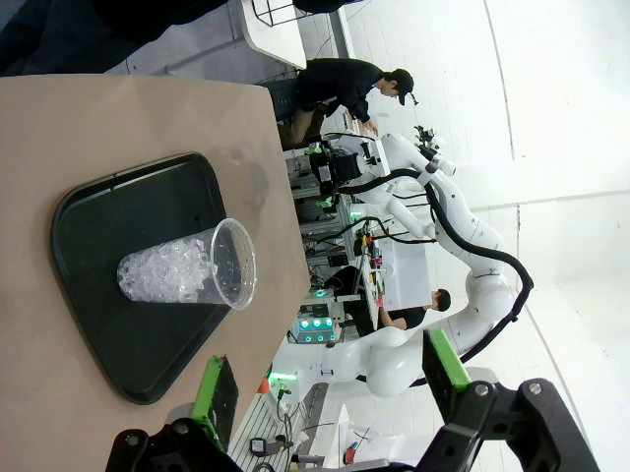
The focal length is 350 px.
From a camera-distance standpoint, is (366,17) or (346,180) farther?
(366,17)

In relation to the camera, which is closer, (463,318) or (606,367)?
(463,318)

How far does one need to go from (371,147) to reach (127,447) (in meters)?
0.709

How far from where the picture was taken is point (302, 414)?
1.225m

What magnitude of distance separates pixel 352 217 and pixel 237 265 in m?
2.339

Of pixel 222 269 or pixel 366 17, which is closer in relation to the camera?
pixel 222 269

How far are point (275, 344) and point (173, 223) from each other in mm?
425

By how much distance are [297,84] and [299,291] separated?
175.5 cm

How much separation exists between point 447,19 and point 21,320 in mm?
4226

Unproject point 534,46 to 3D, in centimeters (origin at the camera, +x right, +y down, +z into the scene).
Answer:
(233.1, -230.6, 294.9)

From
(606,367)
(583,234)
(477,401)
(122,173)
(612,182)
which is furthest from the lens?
(583,234)

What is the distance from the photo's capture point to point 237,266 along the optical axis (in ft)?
1.269

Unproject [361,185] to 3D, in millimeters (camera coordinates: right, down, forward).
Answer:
(91, -164, 822)

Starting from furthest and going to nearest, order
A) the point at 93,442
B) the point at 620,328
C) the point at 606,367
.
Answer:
1. the point at 620,328
2. the point at 606,367
3. the point at 93,442

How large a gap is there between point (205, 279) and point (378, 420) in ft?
10.404

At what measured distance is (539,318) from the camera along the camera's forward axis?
356.0 centimetres

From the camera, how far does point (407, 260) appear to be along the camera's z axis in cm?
275.3

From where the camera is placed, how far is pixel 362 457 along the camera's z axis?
3.754ft

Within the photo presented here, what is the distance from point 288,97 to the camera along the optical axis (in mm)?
2245

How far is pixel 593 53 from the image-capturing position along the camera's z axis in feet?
8.904

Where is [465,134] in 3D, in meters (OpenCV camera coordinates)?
(1.590, -1.355, 3.612)

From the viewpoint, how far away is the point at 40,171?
0.867 ft

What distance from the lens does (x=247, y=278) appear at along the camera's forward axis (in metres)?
0.385
